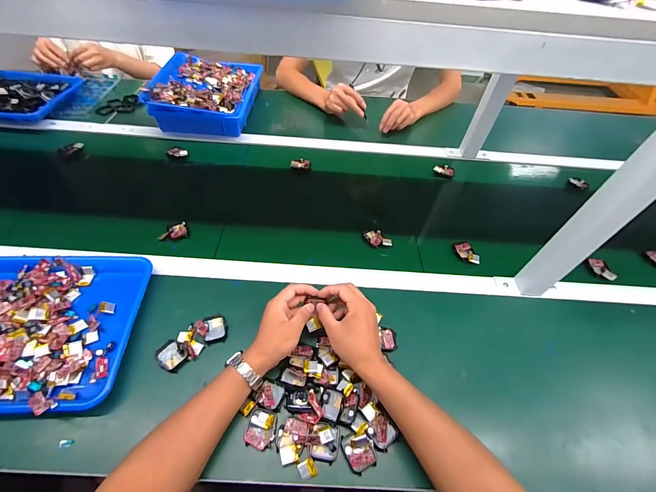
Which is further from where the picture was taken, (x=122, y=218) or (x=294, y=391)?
(x=122, y=218)

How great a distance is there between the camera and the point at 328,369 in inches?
18.45

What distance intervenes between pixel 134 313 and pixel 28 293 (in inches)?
6.74

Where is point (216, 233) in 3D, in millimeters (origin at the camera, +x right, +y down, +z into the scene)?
(-222, -25, 620)

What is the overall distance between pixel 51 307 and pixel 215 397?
318mm

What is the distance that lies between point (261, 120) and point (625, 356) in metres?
0.951

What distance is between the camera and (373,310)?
0.439 m

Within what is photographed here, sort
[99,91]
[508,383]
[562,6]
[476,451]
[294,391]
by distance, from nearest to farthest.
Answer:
[562,6], [476,451], [294,391], [508,383], [99,91]

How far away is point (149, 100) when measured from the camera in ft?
2.513

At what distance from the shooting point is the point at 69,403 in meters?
0.400

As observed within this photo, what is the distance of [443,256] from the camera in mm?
632

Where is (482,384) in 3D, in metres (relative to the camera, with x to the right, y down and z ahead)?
(0.247, 0.222, 0.500)

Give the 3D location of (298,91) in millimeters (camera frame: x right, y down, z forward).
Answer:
(-94, -483, 981)

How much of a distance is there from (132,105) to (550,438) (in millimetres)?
1183

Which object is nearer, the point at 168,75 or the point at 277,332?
the point at 277,332

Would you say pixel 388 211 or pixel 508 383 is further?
pixel 388 211

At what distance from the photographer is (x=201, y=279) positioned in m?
0.560

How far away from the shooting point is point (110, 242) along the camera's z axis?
2.871 feet

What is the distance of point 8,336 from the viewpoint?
17.16 inches

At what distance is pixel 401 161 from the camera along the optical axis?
2.624 feet

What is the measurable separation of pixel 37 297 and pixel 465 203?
38.60 inches

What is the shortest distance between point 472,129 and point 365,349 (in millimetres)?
661

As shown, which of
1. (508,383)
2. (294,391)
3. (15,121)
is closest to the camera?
(294,391)
